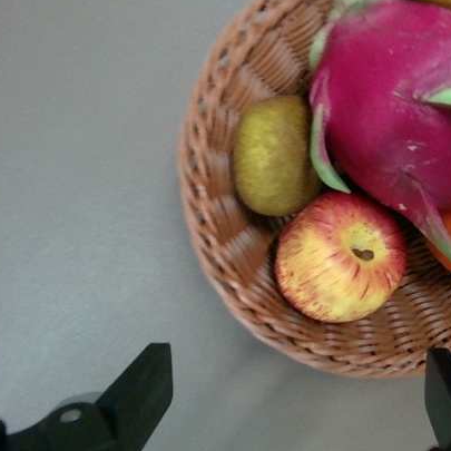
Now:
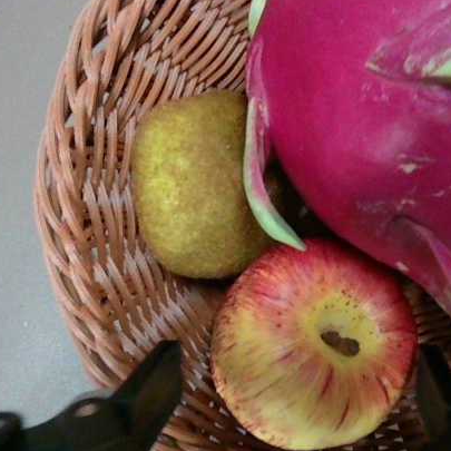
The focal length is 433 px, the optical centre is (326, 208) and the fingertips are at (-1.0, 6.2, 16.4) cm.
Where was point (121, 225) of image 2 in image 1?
[224, 178]
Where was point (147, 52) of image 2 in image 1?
[247, 69]
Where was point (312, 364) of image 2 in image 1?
[348, 261]
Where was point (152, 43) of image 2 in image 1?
[250, 64]
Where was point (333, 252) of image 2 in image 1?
[359, 200]
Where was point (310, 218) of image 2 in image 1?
[347, 177]
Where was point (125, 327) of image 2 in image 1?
[226, 241]
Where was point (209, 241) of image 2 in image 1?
[285, 189]
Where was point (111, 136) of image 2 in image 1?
[221, 121]
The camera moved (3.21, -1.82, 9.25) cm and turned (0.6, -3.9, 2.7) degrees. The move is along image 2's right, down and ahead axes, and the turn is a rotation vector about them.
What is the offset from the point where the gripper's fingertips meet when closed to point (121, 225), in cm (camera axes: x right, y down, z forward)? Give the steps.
Match in image 1: (224, 178)
Lens distortion: small
With the camera's turn undone = (224, 178) rotated by (-0.6, 3.9, -2.7) degrees = (254, 187)
Shift in x = 254 - 121 = 133 px
Pixels from centre = 254 - 326 = -72 px
Depth = (focal length * move right - pixels from centre * move ahead) / shift = (433 * 3.21 - (-72) * 9.25) / 133 = (1389.93 - (-666)) / 133 = 2055.93 / 133 = 15.5 cm
Right of the camera = (x - centre x) * depth / focal length = (121 - 326) * 15.5 / 433 = -7.3 cm
Down from the camera = (y - centre y) * depth / focal length = (225 - 208) * 15.5 / 433 = 0.6 cm
Offset = (right, down, depth) - fingertips = (-7.3, 0.6, 15.5) - (-1.0, 6.2, 16.4) = (-6.3, -5.6, -0.9) cm
Between the fingers? no
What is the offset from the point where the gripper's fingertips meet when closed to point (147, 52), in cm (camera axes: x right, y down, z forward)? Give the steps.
Match in image 1: (247, 69)
Lens distortion: small
With the camera's turn undone = (247, 69) rotated by (-0.6, 3.9, -2.7) degrees = (271, 79)
Shift in x = 271 - 147 = 124 px
Pixels from centre = 271 - 326 = -55 px
Depth = (focal length * move right - pixels from centre * move ahead) / shift = (433 * 3.21 - (-55) * 9.25) / 124 = (1389.93 - (-508.75)) / 124 = 1898.68 / 124 = 15.3 cm
Right of the camera = (x - centre x) * depth / focal length = (147 - 326) * 15.3 / 433 = -6.3 cm
Down from the camera = (y - centre y) * depth / focal length = (52 - 208) * 15.3 / 433 = -5.5 cm
Offset = (right, down, depth) - fingertips = (-6.3, -5.5, 15.3) - (-1.0, 6.2, 16.4) = (-5.3, -11.7, -1.1) cm
Between the fingers? no
